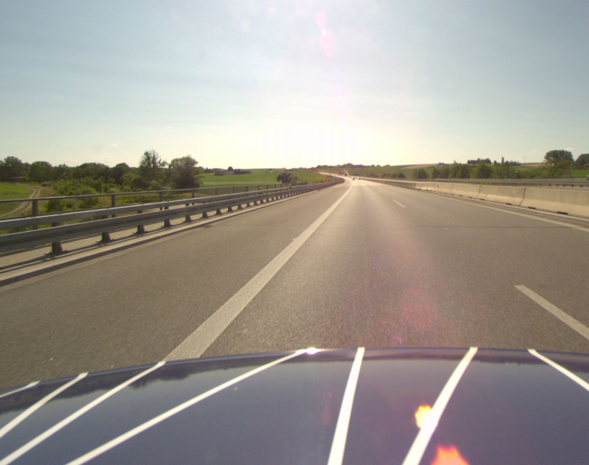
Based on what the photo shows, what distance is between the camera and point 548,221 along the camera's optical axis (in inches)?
381

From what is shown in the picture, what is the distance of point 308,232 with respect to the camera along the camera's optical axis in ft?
34.6

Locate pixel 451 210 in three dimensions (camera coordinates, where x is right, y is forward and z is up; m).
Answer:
(7.28, 14.38, 0.94)

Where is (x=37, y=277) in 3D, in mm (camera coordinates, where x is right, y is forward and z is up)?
(-4412, 7148, -707)

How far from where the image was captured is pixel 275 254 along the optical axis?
310 inches

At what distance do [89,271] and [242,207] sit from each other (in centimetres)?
1140

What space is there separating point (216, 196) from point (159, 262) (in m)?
10.4

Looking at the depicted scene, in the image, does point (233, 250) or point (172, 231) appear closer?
point (233, 250)

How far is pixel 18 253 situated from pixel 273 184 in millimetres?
21941

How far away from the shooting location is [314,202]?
23304mm

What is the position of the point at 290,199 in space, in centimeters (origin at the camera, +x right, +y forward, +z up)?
(-16, 2729, 270)

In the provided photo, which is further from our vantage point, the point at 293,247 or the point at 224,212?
the point at 224,212

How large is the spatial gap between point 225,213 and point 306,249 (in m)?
9.83

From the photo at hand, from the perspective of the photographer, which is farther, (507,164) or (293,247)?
(507,164)

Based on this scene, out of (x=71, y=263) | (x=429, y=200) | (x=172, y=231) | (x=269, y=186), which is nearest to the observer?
(x=71, y=263)

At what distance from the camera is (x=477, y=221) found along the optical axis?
10468 mm

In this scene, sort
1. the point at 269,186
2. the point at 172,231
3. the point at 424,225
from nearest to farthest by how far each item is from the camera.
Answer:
the point at 424,225 < the point at 172,231 < the point at 269,186

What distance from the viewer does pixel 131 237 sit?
11.1m

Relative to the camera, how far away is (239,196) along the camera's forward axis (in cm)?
1817

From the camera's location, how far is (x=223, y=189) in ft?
61.4

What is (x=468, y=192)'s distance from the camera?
19.5m

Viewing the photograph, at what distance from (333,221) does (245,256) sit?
5.43m

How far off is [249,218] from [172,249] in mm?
6149
